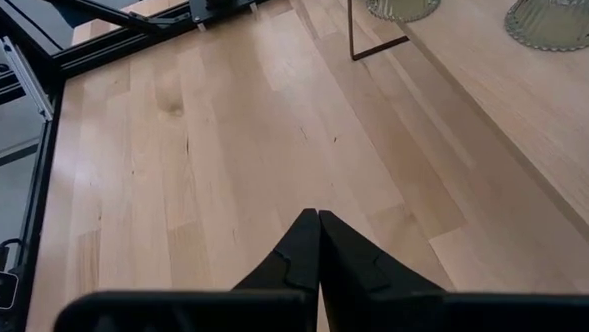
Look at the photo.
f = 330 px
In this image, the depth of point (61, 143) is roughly 53.8 centimeters.
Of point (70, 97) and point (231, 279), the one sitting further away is point (70, 97).
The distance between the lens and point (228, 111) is 49.4 centimeters.
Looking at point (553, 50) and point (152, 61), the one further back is point (152, 61).
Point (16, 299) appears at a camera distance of 38.4 centimeters.
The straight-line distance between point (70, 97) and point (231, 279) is 50.1 centimeters.
